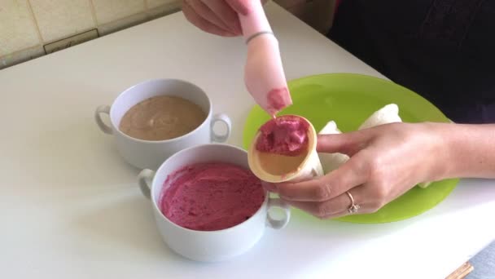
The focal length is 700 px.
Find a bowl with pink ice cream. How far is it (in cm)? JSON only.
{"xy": [210, 202], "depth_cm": 69.6}
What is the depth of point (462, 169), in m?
0.738
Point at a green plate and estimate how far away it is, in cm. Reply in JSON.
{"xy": [349, 116], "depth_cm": 85.1}
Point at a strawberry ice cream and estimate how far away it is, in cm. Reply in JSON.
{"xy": [211, 196], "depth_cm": 70.4}
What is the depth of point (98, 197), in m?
0.740
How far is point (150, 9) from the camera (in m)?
1.016
